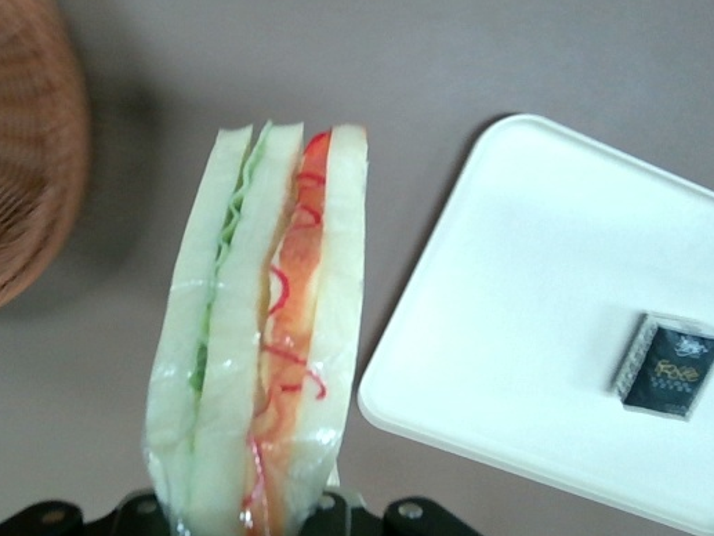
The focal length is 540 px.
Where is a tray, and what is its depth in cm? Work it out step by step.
Position in the image: (525, 311)
Edges: (550, 484), (656, 168)
Apparent size = √((656 - 550)² + (484 - 168)²) = 333 px
Actual size ≈ 27.1 cm
Distance from the camera = focal length × actual size / apparent size = 540 × 27.1 / 333 = 43.9 cm
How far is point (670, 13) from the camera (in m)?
0.348
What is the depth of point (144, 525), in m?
0.105
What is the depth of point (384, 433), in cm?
44.0
